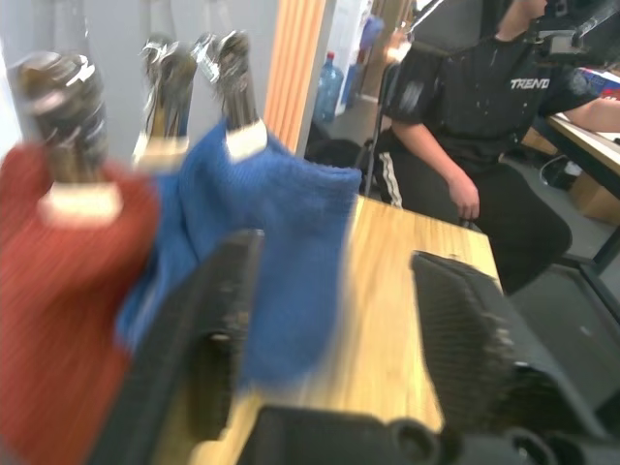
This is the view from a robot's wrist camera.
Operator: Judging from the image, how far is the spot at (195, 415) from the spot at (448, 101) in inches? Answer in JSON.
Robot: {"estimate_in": 38.8}
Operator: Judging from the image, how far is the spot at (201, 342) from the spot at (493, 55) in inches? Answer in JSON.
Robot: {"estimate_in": 40.2}
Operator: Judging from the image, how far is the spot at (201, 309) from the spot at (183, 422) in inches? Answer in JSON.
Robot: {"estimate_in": 0.7}
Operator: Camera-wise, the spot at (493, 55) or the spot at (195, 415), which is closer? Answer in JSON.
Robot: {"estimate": "spot at (195, 415)"}
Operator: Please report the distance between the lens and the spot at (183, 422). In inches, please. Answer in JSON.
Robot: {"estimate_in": 2.3}
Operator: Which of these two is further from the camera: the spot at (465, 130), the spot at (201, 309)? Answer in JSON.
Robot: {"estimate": "spot at (465, 130)"}
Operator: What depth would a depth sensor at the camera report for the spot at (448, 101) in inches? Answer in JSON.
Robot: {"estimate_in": 36.0}
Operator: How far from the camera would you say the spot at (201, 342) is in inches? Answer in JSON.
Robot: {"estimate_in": 2.4}
